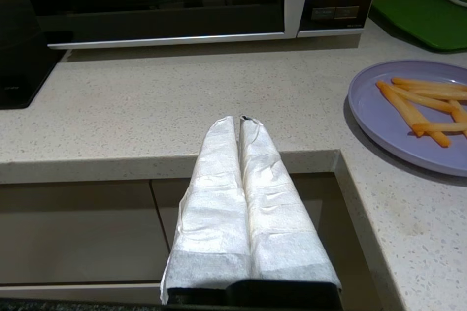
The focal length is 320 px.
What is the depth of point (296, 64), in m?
0.448
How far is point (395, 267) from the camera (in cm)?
25.2
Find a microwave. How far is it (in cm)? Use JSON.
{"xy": [104, 7], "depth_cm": 45.0}
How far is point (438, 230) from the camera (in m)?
0.270
